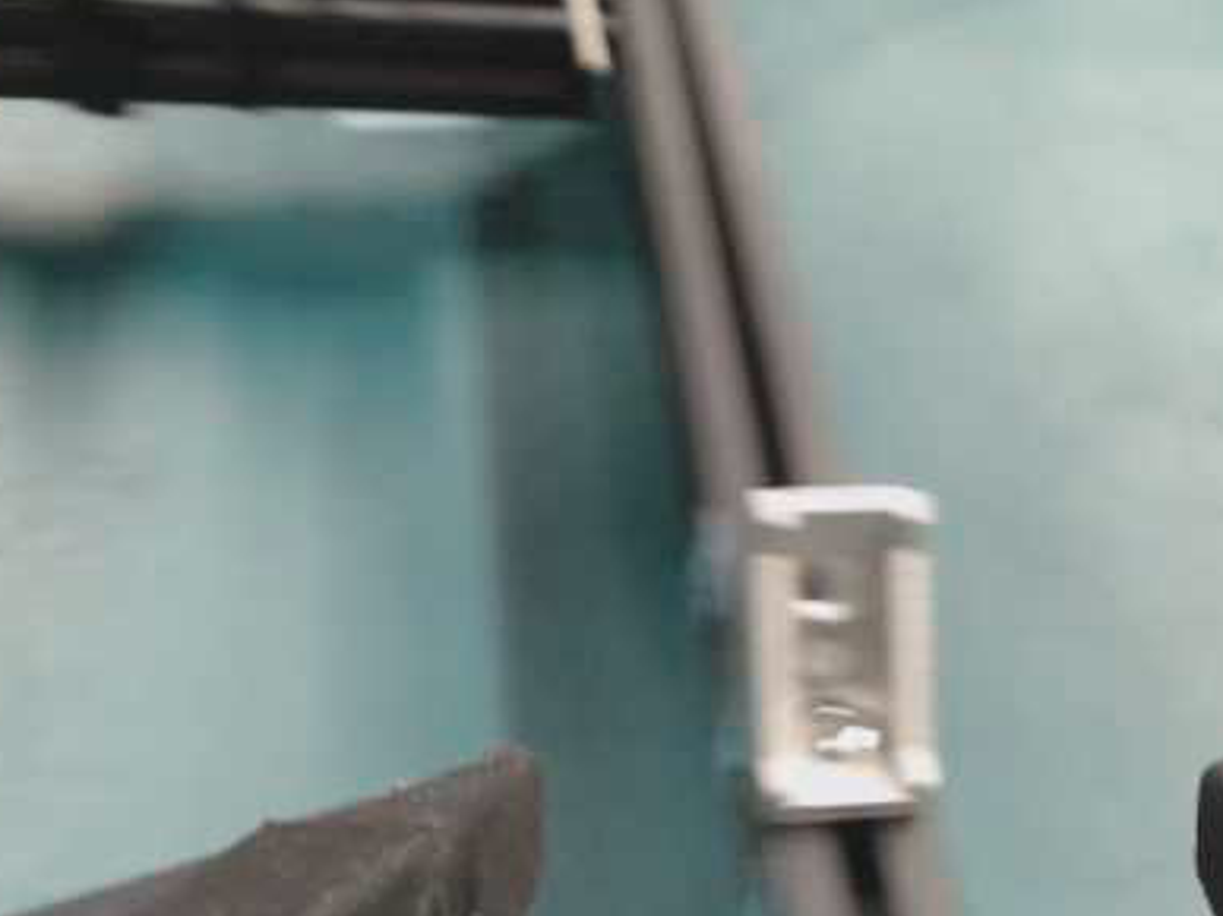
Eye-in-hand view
Q1. Let's figure out how wide the fitting is. [cm] Digits only.
A1. 2.2

Q2. Before I go further, how long is the fitting, in cm? Digits only.
A2. 3.8

Q3. Could you estimate how far the fitting is from the camera, in cm? Digits only.
A3. 24.2

